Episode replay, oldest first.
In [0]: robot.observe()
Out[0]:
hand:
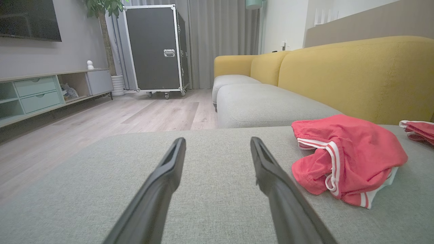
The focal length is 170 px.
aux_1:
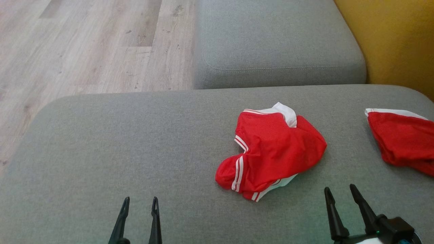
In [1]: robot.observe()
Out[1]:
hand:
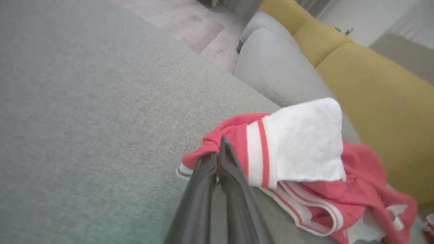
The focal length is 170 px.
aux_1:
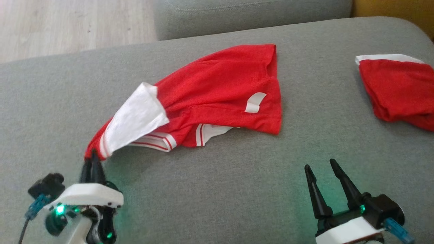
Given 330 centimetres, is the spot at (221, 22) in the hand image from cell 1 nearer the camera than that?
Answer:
yes
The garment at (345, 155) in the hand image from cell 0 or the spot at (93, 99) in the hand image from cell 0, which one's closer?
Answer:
the garment at (345, 155) in the hand image from cell 0
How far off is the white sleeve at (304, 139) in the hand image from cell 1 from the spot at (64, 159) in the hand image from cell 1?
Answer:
~17 centimetres
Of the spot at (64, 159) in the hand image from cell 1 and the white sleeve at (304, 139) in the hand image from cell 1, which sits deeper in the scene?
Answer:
the white sleeve at (304, 139) in the hand image from cell 1
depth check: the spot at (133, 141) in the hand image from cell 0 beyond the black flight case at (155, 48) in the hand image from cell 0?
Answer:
no
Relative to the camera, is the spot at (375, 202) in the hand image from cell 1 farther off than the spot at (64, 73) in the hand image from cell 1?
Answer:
yes
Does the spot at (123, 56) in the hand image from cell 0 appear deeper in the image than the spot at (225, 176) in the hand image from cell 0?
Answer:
yes
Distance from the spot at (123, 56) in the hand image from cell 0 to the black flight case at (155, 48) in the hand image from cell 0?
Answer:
~142 centimetres
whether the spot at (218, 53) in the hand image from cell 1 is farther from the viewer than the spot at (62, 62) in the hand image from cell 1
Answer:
yes
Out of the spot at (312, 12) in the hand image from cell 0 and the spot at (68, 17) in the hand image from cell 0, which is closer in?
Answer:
the spot at (312, 12) in the hand image from cell 0
